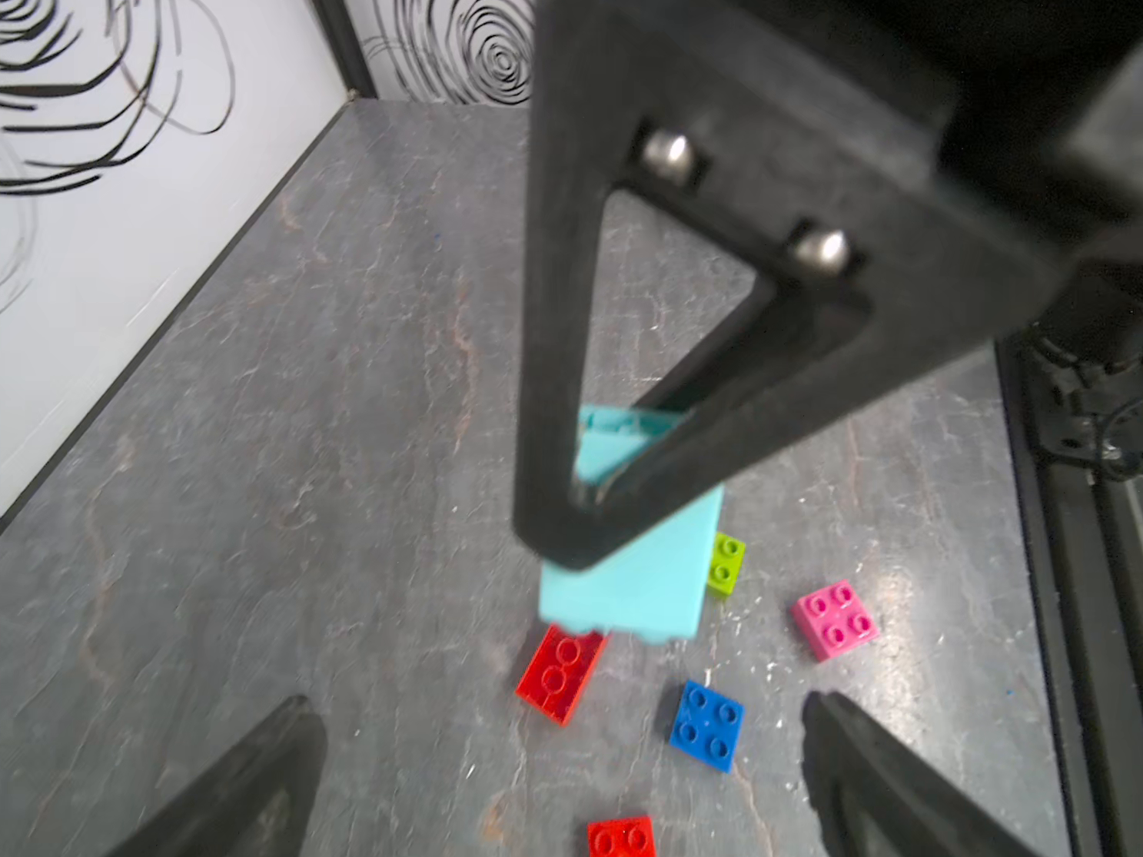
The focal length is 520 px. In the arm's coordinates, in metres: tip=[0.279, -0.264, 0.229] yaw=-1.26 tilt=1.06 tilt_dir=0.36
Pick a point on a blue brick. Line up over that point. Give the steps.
Blue brick: pixel (707, 721)
Spot straight below the gripper: (602, 765)
Gap right in the picture: about 0.056 m
Gap up in the picture: about 0.018 m
Picture right, in the arm's axes = (cos(yaw), sin(yaw)) = (cos(-1.26), sin(-1.26)) = (0.306, -0.952)
Picture up, in the arm's axes = (-sin(yaw), cos(yaw)) = (0.952, 0.306)
Move = gap right * picture right + gap up * picture up = 0.056 * (0.306, -0.952) + 0.018 * (0.952, 0.306) = (0.034, -0.048) m
New position = tip + move = (0.279, -0.264) + (0.034, -0.048) = (0.313, -0.312) m
Length of the move = sqrt(0.034^2 + (-0.048)^2) = 0.059 m
Lined up before the move (within 0.02 m)? 0.059 >= 0.02, so no
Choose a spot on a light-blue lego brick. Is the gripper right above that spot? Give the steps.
Light-blue lego brick: pixel (640, 593)
Spot straight below the gripper: (602, 765)
Gap right in the picture: about 0.015 m
Gap up in the picture: about 0.018 m
Picture right, in the arm's axes = (cos(yaw), sin(yaw)) = (cos(-1.26), sin(-1.26)) = (0.306, -0.952)
Picture up, in the arm's axes = (-sin(yaw), cos(yaw)) = (0.952, 0.306)
Move = gap right * picture right + gap up * picture up = 0.015 * (0.306, -0.952) + 0.018 * (0.952, 0.306) = (0.022, -0.009) m
New position = tip + move = (0.279, -0.264) + (0.022, -0.009) = (0.301, -0.273) m
Length of the move = sqrt(0.022^2 + (-0.009)^2) = 0.024 m
Lined up (within 0.02 m)? 0.024 >= 0.02, so no
